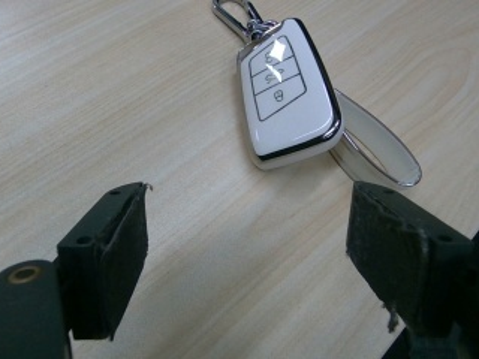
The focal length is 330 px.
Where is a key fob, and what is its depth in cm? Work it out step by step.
Pixel: (292, 109)
Edge pixels: (245, 103), (328, 80)
Size in the image = sqrt((328 - 245)^2 + (103 - 80)^2) = 86 px
Actual size: about 3.7 cm
Depth = focal length * actual size / size in the image = 330 * 3.7 / 86 = 14.2 cm
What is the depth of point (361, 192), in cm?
9.1
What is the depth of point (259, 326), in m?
0.120
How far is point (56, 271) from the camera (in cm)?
6.5
